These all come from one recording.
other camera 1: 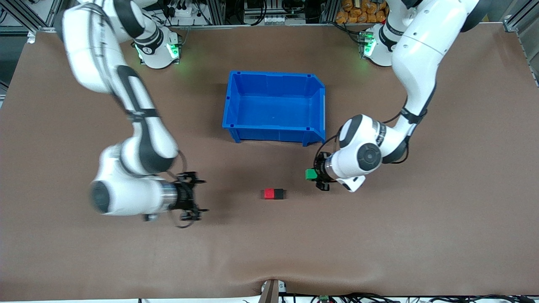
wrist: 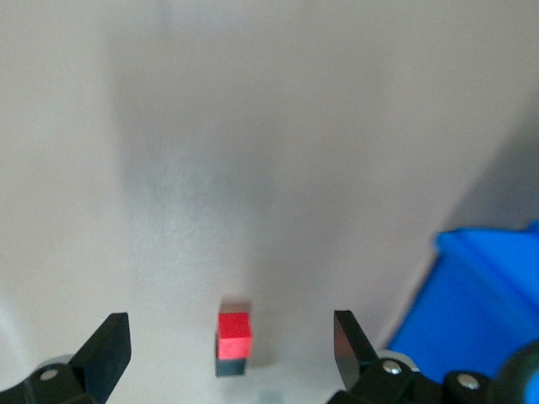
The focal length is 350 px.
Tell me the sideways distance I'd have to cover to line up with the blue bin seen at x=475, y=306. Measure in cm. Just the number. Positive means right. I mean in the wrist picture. 23.6
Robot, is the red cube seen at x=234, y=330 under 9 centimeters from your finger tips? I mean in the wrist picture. Nope.
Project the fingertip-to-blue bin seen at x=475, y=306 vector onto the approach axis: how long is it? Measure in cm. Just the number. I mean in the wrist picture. 17.4
